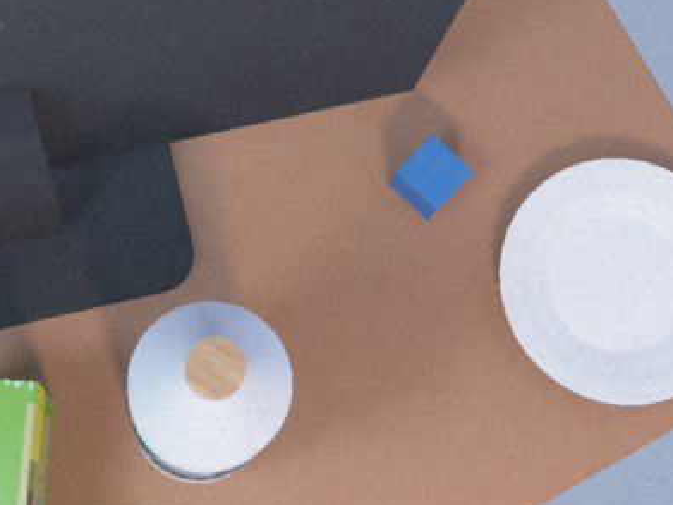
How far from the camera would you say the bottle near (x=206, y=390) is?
781 millimetres.

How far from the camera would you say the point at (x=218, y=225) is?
1112 millimetres.

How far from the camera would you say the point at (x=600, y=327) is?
1126 millimetres.

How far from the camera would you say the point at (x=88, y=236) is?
1091 millimetres.

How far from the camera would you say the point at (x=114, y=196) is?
1098 millimetres.

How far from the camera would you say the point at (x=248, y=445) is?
847 millimetres.

